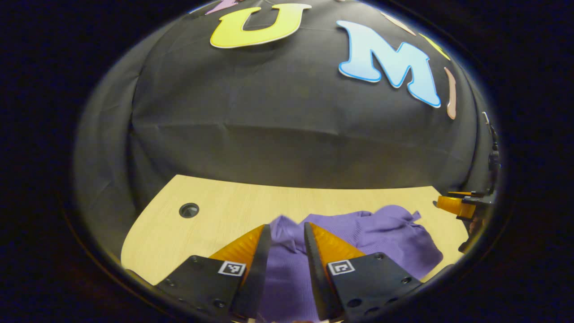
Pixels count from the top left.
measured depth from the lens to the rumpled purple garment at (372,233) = 25 centimeters
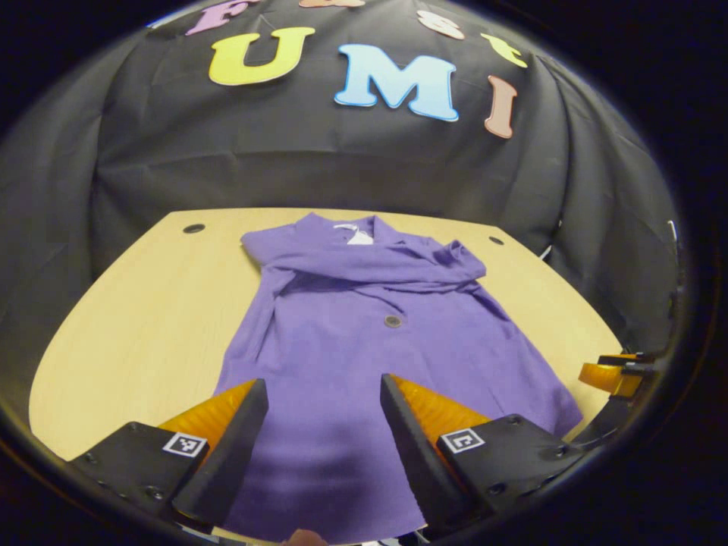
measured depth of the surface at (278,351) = 25 centimeters
